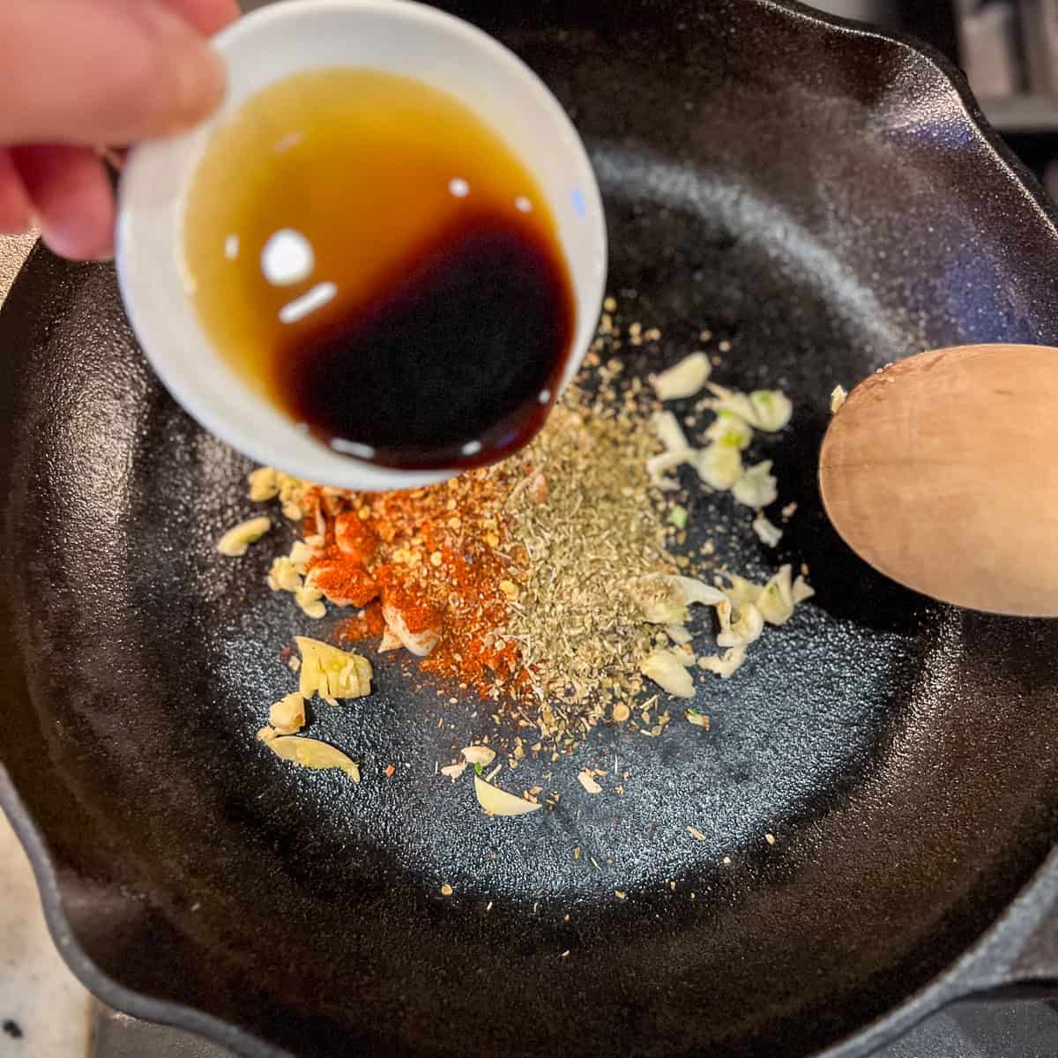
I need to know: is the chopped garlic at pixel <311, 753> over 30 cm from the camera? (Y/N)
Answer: N.
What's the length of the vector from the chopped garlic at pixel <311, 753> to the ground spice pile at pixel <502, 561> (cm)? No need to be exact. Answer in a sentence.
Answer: The vector from the chopped garlic at pixel <311, 753> to the ground spice pile at pixel <502, 561> has a length of 5 cm.
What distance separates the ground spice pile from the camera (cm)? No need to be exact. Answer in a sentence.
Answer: Relative to the camera, the ground spice pile sits at a depth of 24 cm.
